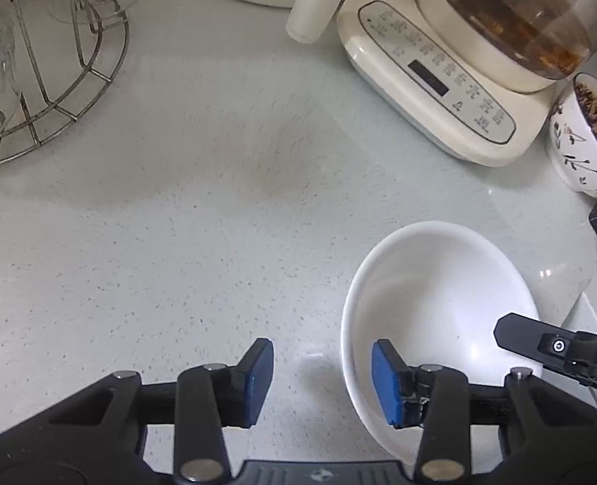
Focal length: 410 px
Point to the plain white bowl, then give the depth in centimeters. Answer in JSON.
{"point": [439, 304], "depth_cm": 23}
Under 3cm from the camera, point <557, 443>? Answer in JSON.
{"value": false}
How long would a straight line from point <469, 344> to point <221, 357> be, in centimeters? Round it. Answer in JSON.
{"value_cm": 14}
